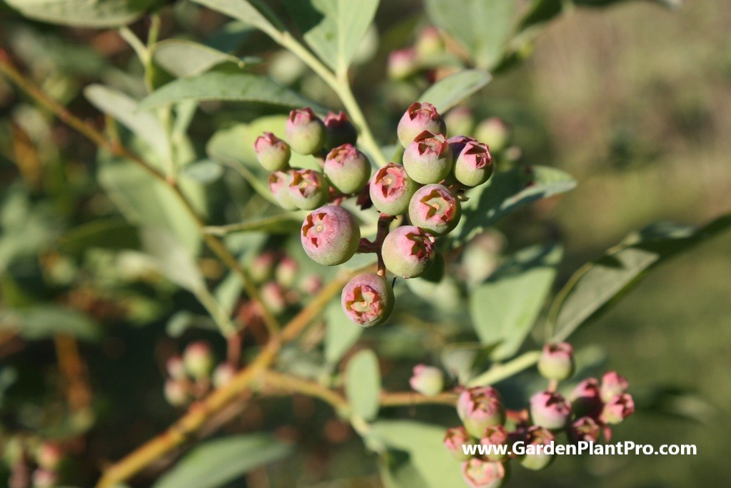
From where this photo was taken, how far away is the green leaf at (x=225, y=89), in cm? 17.6
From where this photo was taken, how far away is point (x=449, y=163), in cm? 15.9
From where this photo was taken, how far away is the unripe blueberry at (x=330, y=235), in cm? 15.4
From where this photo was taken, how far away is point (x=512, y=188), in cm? 17.7
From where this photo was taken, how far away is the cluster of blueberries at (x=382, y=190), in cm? 16.0
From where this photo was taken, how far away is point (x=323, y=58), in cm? 19.3
